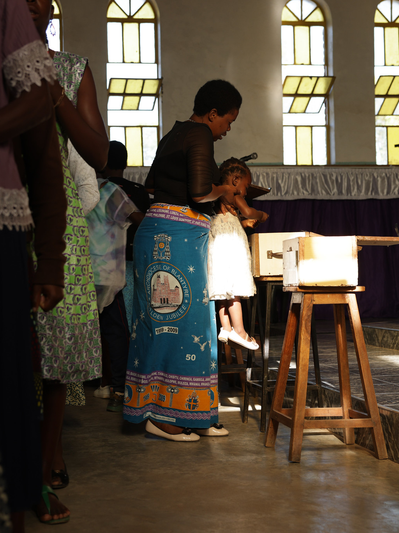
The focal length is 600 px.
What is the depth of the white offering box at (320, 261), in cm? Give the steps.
Endpoints: (282, 261), (357, 261)
Actual size ≈ 33.4 cm
Apparent size = 357 − 282 = 75 px
Depth = focal length × actual size / apparent size = 600 × 33.4 / 75 = 267.2 cm
